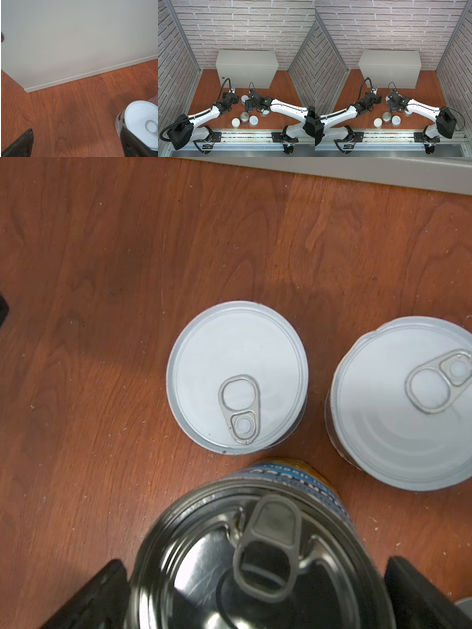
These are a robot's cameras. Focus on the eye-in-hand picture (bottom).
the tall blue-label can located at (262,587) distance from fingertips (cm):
0.5
